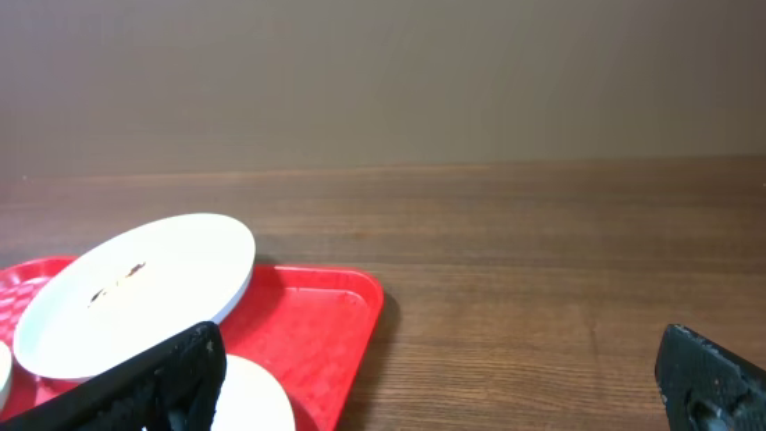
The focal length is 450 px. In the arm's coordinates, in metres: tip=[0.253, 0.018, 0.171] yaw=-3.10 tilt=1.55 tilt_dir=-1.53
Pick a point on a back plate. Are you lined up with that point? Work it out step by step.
Back plate: at (132, 294)
Where the gripper would land if lowered straight down: below the image
Offset right in the image: about -0.294 m
Offset up in the image: about 0.245 m
Image right, in the arm's axes = (cos(yaw), sin(yaw)) = (cos(-3.10), sin(-3.10)) = (-0.999, -0.042)
Image up, in the arm's axes = (-sin(yaw), cos(yaw)) = (0.042, -0.999)
Move = offset right * image right + offset up * image up = -0.294 * (-0.999, -0.042) + 0.245 * (0.042, -0.999) = (0.304, -0.232) m
Target = tip + move = (0.253, 0.018) + (0.304, -0.232) = (0.557, -0.214) m
Distance to move = sqrt(0.304^2 + (-0.232)^2) = 0.382 m
Lined up (within 0.02 m)? 0.382 >= 0.02, so no
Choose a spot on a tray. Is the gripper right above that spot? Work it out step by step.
Tray: at (327, 313)
Where the gripper would land if lowered straight down: below the image
Offset right in the image: about -0.107 m
Offset up in the image: about 0.212 m
Image right, in the arm's axes = (cos(yaw), sin(yaw)) = (cos(-3.10), sin(-3.10)) = (-0.999, -0.042)
Image up, in the arm's axes = (-sin(yaw), cos(yaw)) = (0.042, -0.999)
Move = offset right * image right + offset up * image up = -0.107 * (-0.999, -0.042) + 0.212 * (0.042, -0.999) = (0.116, -0.207) m
Target = tip + move = (0.253, 0.018) + (0.116, -0.207) = (0.369, -0.189) m
Distance to move = sqrt(0.116^2 + (-0.207)^2) = 0.237 m
Lined up (within 0.02 m)? 0.237 >= 0.02, so no
